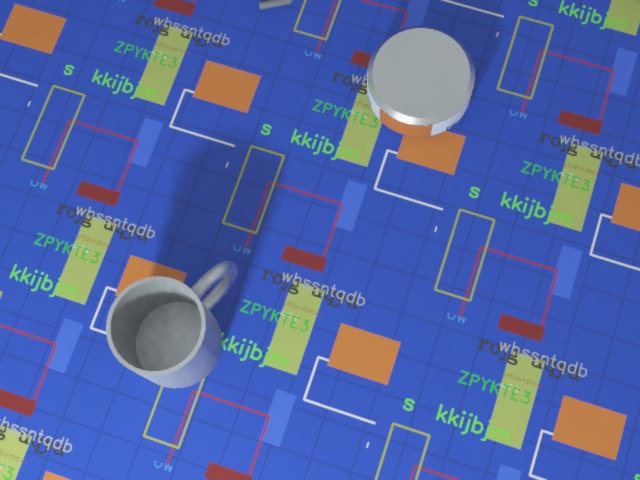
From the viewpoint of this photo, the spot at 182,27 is 82 cm away.
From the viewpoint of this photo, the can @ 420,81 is 76 cm away.
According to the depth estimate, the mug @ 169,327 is 75 cm from the camera.
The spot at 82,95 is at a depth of 81 cm.
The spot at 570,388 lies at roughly 73 cm from the camera.
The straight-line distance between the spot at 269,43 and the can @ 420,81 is 14 cm.
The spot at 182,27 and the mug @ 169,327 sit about 26 cm from each other.
